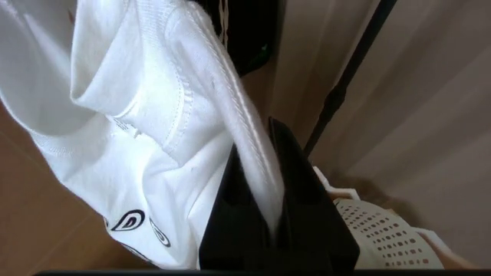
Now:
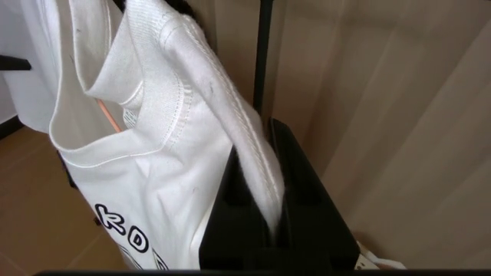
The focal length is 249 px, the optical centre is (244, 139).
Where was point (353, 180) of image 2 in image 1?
[415, 149]
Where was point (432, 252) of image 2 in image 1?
[478, 230]
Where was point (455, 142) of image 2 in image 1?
out of view
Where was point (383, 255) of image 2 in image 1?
[418, 223]
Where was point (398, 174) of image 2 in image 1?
[478, 151]
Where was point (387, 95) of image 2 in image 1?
out of view
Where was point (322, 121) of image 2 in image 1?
[403, 80]
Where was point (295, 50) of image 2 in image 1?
out of view
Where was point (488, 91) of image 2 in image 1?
out of view
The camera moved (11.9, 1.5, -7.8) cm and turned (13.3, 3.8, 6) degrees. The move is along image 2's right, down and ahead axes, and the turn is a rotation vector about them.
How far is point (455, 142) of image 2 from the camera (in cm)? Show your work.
Same point in image 1: out of view, so can't triangulate
Depth by eye ≈ 61.6 cm
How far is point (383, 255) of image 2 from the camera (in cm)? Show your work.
Same point in image 1: (418, 223)
Lens distortion: small
With the camera's turn undone = (418, 223) rotated by (-13.3, -3.8, -6) degrees = (422, 268)
Parallax in x = 422 - 383 = 39 px
Pixels from centre = 422 - 244 = 178 px
Depth = (focal length * move right - pixels from centre * move ahead) / parallax = (249 * 11.9 - 178 * (-7.8)) / 39 = (2963.1 - (-1388.4)) / 39 = 4351.5 / 39 = 111.6 cm
